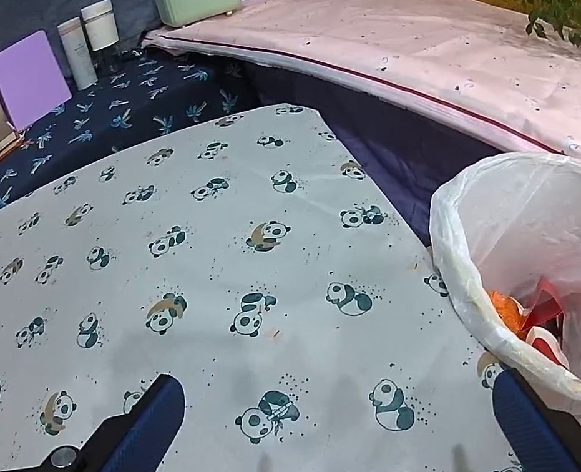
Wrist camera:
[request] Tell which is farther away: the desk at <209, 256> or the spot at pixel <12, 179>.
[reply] The spot at pixel <12, 179> is the farther one.
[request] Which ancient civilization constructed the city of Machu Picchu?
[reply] The Inca civilization.
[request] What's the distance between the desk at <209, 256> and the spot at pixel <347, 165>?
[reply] ~16.2cm
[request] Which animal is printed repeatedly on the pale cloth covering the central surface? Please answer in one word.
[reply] Panda
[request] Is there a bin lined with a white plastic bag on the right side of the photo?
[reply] Yes, there is.
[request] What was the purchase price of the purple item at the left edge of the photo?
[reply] The photo cannot show that.
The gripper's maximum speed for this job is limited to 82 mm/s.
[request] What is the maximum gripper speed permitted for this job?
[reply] The maximum permitted gripper speed is 82 mm/s.
